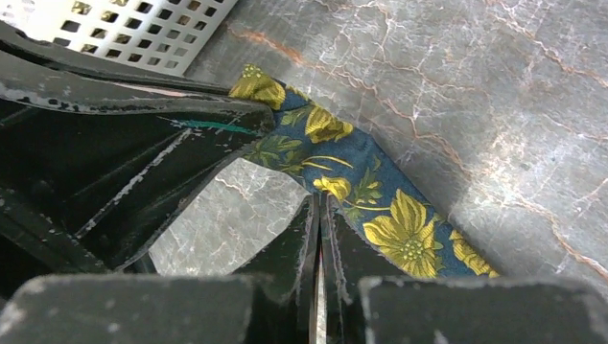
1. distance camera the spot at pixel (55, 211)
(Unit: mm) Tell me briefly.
Close to 118mm.
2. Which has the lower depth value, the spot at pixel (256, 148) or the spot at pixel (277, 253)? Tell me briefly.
That's the spot at pixel (277, 253).
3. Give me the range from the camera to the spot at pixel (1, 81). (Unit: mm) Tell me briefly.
I'd say 92mm.
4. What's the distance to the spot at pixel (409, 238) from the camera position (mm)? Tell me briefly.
I'd say 166mm.
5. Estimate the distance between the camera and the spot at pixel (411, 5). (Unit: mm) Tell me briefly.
Depth: 189mm.
